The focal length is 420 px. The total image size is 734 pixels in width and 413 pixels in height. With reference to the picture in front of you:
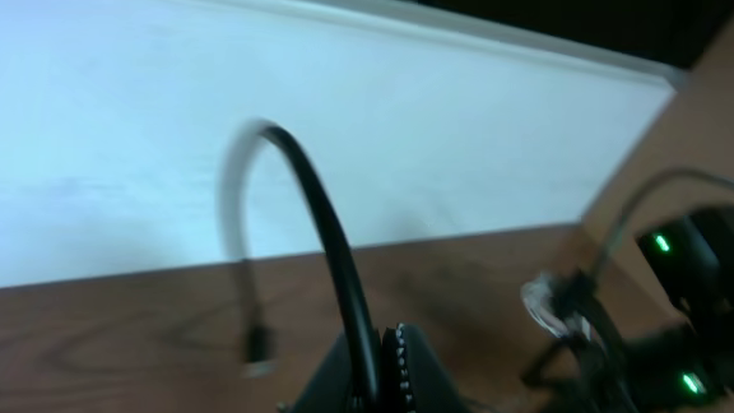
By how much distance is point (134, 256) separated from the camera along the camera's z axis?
21.04 inches

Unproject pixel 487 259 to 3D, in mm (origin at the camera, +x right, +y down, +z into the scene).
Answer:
(233, 102, 795)

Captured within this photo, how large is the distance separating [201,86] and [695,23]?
83.8 cm

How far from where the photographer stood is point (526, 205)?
843 mm

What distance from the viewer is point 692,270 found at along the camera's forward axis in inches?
11.26

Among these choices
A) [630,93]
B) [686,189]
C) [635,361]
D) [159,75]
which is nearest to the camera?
[635,361]

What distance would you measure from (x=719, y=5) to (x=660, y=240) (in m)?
0.682

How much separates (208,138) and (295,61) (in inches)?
5.04

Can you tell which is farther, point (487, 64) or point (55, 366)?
point (487, 64)

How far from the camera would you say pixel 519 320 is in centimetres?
69.3

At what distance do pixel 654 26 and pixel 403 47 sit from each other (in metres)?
0.521

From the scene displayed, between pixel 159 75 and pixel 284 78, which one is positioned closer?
pixel 159 75

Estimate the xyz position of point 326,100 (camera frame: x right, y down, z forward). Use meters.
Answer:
(-0.046, -0.124, 0.484)

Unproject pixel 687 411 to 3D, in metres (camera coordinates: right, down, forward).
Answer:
(0.230, 0.147, 0.288)

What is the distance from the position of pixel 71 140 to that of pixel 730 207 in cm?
56.9

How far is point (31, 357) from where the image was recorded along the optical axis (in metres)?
0.438

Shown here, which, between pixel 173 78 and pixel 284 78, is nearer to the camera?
pixel 173 78

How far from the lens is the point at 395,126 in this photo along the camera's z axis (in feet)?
1.826

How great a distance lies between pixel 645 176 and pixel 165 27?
91.1 centimetres

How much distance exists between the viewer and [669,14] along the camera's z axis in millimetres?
684

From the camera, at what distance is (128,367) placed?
0.457 meters

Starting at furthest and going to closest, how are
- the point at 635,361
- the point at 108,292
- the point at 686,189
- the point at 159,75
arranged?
the point at 686,189
the point at 108,292
the point at 159,75
the point at 635,361

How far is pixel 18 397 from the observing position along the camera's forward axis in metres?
0.409
